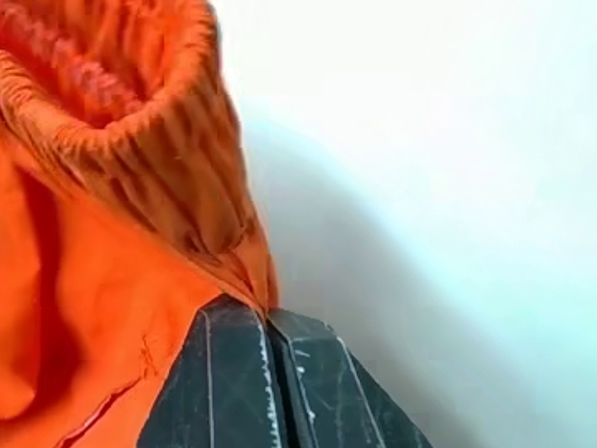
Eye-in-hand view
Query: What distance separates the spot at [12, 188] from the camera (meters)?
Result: 0.129 meters
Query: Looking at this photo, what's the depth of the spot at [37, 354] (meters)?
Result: 0.126 meters
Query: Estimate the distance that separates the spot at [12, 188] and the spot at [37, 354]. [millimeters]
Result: 34 millimeters
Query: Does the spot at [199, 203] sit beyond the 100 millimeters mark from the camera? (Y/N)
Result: N
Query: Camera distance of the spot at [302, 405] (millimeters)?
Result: 68 millimeters
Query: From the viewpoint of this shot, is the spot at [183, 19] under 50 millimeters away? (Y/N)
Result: N
